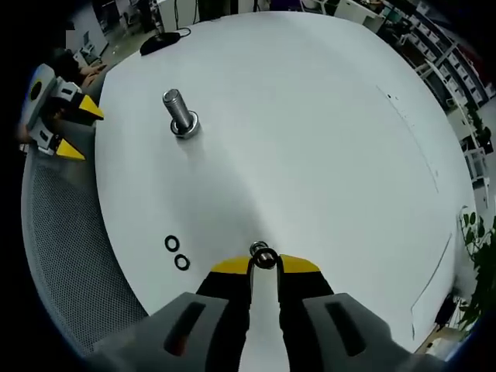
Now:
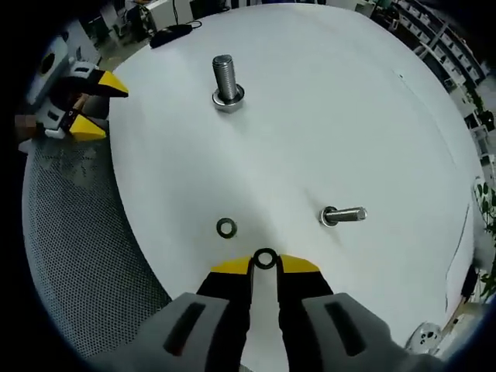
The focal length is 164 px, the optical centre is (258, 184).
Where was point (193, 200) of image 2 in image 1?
[150, 217]
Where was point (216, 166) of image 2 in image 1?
[169, 190]
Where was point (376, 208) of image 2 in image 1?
[320, 245]
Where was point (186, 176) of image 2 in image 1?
[146, 196]
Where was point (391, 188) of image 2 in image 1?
[345, 225]
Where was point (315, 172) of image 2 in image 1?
[255, 205]
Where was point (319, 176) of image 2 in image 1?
[258, 209]
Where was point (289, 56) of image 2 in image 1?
[261, 75]
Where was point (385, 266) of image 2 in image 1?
hidden
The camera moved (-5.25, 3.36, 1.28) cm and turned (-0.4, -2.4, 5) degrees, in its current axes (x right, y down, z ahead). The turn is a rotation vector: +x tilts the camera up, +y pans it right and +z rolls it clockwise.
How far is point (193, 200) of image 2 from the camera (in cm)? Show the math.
Match in image 1: (150, 217)
Lens distortion: too large to triangulate
Depth ≈ 15.4 cm
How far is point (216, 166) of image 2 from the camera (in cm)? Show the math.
Match in image 1: (169, 190)
Lens distortion: too large to triangulate
Depth ≈ 16.2 cm
